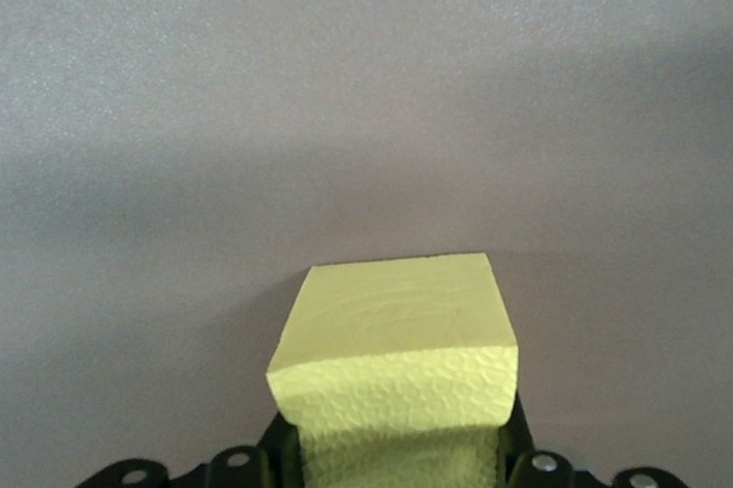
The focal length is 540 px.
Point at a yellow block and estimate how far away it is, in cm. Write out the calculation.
Position in the image: (393, 372)
Opposite edges: (284, 415), (514, 397)
Size in the image = sqrt((514 - 284)^2 + (415 - 397)^2) = 231 px
Real size: about 5.5 cm
Depth = focal length * real size / size in the image = 540 * 5.5 / 231 = 12.9 cm
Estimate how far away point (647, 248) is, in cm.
18.7
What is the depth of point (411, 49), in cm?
16.5
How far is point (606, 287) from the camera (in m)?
0.190
